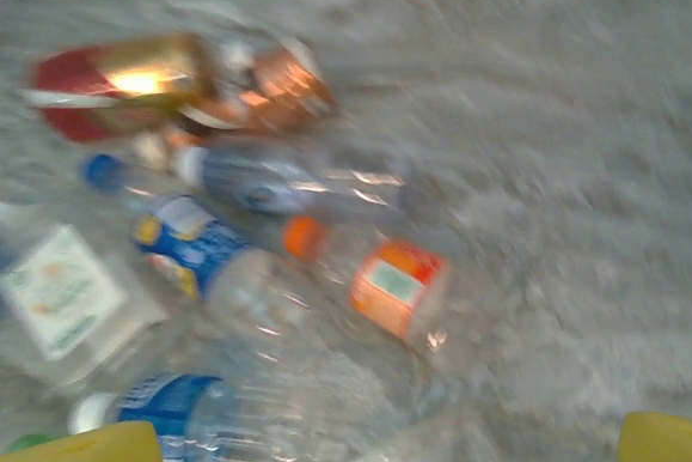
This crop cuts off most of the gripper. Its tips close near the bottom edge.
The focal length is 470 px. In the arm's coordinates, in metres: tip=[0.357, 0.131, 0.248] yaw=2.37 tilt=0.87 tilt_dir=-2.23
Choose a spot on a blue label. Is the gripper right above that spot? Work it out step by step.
Blue label: at (184, 241)
Where the gripper would land: (439, 459)
Offset right in the picture ~ -0.157 m
Offset up in the picture ~ 0.136 m
Picture right, in the arm's axes = (cos(yaw), sin(yaw)) = (cos(2.37), sin(2.37)) = (-0.717, 0.697)
Picture up, in the arm's axes = (-sin(yaw), cos(yaw)) = (-0.697, -0.717)
Move = offset right * picture right + offset up * picture up = -0.157 * (-0.717, 0.697) + 0.136 * (-0.697, -0.717) = (0.018, -0.207) m
Goal = tip + move = (0.357, 0.131) + (0.018, -0.207) = (0.375, -0.076) m
Distance to move = sqrt(0.018**2 + (-0.207)**2) = 0.208 m
Lined up (within 0.02 m)? 0.208 >= 0.02, so no
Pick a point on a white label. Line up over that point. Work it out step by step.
White label: at (62, 292)
Where the gripper would land: (439, 459)
Offset right in the picture ~ -0.249 m
Offset up in the picture ~ 0.110 m
Picture right, in the arm's axes = (cos(yaw), sin(yaw)) = (cos(2.37), sin(2.37)) = (-0.717, 0.697)
Picture up, in the arm's axes = (-sin(yaw), cos(yaw)) = (-0.697, -0.717)
Move = offset right * picture right + offset up * picture up = -0.249 * (-0.717, 0.697) + 0.110 * (-0.697, -0.717) = (0.102, -0.252) m
Goal = tip + move = (0.357, 0.131) + (0.102, -0.252) = (0.459, -0.121) m
Distance to move = sqrt(0.102**2 + (-0.252)**2) = 0.272 m
Lined up already (within 0.02 m)? 0.272 >= 0.02, so no
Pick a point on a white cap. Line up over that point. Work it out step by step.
White cap: at (187, 163)
Where the gripper would land: (439, 459)
Offset right in the picture ~ -0.175 m
Offset up in the picture ~ 0.210 m
Picture right, in the arm's axes = (cos(yaw), sin(yaw)) = (cos(2.37), sin(2.37)) = (-0.717, 0.697)
Picture up, in the arm's axes = (-sin(yaw), cos(yaw)) = (-0.697, -0.717)
Move = offset right * picture right + offset up * picture up = -0.175 * (-0.717, 0.697) + 0.210 * (-0.697, -0.717) = (-0.021, -0.273) m
Goal = tip + move = (0.357, 0.131) + (-0.021, -0.273) = (0.336, -0.142) m
Distance to move = sqrt((-0.021)**2 + (-0.273)**2) = 0.274 m
Lined up already (within 0.02 m)? 0.274 >= 0.02, so no
